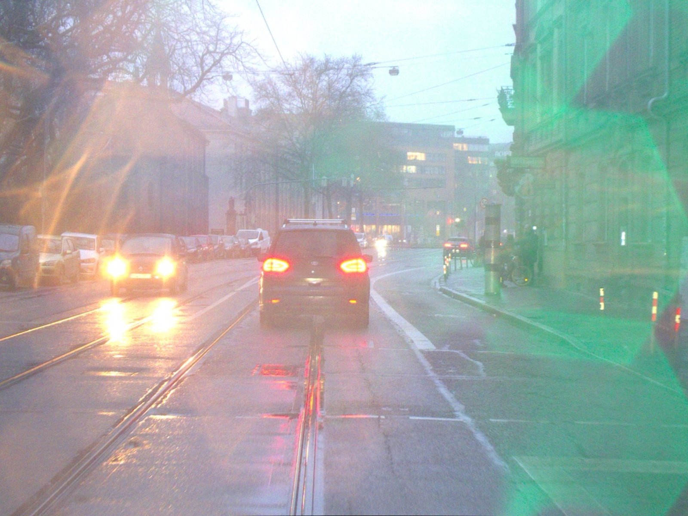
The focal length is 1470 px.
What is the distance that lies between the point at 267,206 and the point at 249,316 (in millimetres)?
1797

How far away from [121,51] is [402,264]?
30.6 meters

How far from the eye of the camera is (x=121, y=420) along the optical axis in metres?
12.0

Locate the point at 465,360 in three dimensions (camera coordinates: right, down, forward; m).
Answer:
(1.53, 1.28, 18.54)

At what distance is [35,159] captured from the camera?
182 feet

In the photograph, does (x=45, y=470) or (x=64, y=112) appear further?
(x=64, y=112)

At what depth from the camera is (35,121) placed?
55957mm

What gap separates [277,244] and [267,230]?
0.28 metres

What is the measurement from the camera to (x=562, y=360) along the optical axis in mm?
19404

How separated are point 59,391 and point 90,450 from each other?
3.82 m

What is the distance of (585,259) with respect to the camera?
130 ft

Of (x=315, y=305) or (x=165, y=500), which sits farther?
(x=315, y=305)

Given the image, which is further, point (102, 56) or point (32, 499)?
point (102, 56)

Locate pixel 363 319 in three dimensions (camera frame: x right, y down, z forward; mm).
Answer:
(314, 990, 23756)

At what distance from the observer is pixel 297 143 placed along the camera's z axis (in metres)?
23.7

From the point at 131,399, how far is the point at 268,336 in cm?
1013

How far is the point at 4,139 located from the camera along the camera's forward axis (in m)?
54.4

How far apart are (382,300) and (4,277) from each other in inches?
705

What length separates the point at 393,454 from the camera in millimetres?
10288

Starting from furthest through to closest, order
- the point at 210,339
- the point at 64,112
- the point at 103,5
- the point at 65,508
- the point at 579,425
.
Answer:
1. the point at 64,112
2. the point at 103,5
3. the point at 210,339
4. the point at 579,425
5. the point at 65,508

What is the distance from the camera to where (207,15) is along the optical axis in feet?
182

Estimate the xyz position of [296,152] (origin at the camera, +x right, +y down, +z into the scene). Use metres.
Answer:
(-0.76, -1.67, 23.63)

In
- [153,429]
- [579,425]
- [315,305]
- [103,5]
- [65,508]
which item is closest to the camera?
[65,508]
